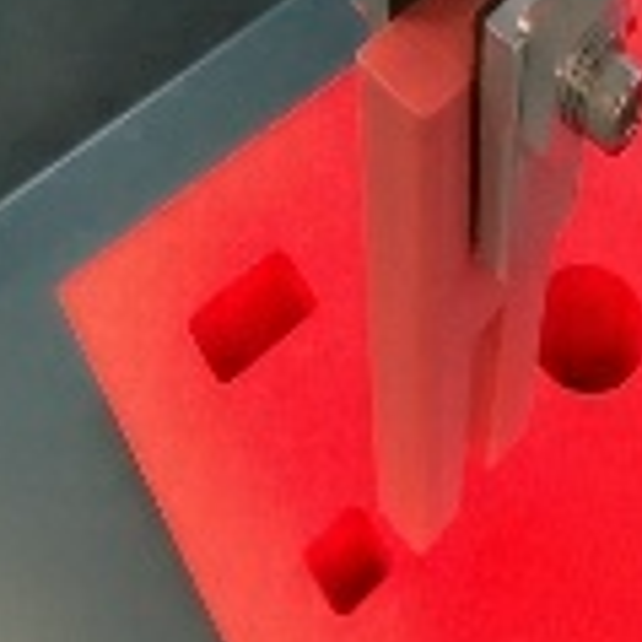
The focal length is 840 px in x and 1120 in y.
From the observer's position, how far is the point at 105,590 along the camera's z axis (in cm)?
28.4

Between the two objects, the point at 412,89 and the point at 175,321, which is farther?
the point at 175,321

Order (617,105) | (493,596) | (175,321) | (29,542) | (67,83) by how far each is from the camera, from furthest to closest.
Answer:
(67,83), (29,542), (175,321), (493,596), (617,105)

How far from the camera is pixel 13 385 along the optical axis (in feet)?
1.073

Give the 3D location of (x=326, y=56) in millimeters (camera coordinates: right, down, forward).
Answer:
(4, -89, 385)

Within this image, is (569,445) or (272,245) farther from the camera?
(272,245)

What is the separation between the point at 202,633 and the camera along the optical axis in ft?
0.890

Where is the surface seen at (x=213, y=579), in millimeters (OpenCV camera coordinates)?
(-28, 51, 225)

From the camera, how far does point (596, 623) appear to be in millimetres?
202

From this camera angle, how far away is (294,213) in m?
0.279

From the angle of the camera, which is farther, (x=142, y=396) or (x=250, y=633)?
(x=142, y=396)

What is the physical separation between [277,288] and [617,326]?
0.360 ft

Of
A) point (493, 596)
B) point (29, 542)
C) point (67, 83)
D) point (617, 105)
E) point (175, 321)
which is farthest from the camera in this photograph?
point (67, 83)

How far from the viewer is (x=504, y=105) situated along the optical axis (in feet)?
0.383

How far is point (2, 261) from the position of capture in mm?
357

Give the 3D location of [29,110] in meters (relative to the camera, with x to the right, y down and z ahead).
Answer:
(-0.119, -0.065, 0.367)

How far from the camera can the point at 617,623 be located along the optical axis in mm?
201

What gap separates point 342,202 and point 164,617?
0.116m

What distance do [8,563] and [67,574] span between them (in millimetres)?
21

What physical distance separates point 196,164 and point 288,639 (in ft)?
0.631

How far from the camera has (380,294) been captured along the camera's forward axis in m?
0.150

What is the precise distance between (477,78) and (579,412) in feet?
0.420

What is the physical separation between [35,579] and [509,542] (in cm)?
16.3
